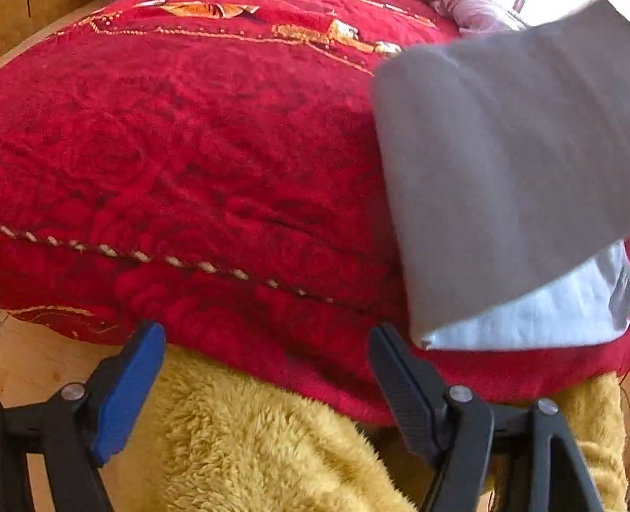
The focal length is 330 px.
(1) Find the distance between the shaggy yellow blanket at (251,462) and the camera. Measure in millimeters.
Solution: 118
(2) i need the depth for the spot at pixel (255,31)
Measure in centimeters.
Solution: 32
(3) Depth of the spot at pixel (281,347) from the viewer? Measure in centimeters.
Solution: 16
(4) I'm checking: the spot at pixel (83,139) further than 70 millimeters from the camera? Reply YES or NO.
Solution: YES
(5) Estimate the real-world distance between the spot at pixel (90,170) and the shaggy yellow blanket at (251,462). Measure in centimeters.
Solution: 18
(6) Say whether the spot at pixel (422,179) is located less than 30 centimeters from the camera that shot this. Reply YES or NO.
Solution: YES
